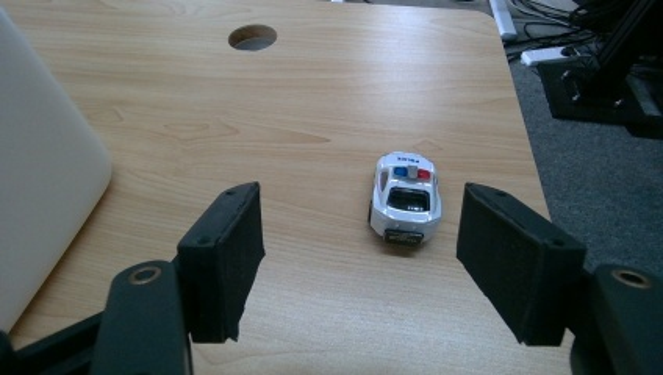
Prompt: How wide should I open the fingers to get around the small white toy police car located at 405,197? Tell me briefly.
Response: roughly 38mm

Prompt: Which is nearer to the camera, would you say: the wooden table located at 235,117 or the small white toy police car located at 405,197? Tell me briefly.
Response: Pretty sure it's the small white toy police car.

